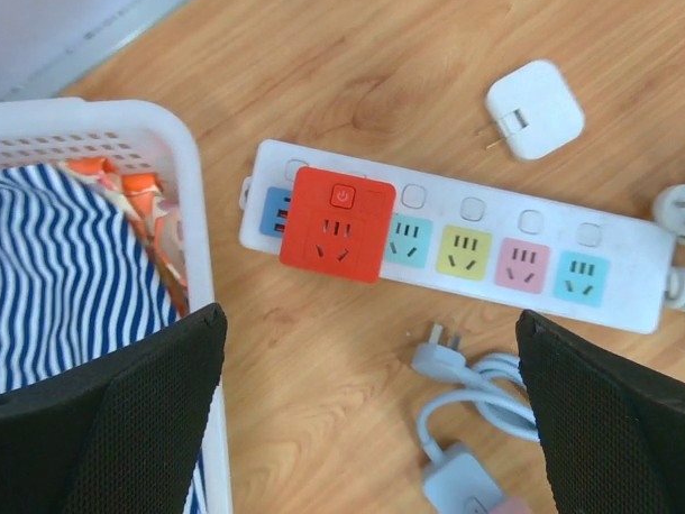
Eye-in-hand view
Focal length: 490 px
Question: In the camera's view, which way would the red cube socket need to slide to line up with the white power strip: left or right?
Answer: right

Question: Should I tell a person facing the camera to turn to their left from the red cube socket to find the white power strip?
Answer: yes

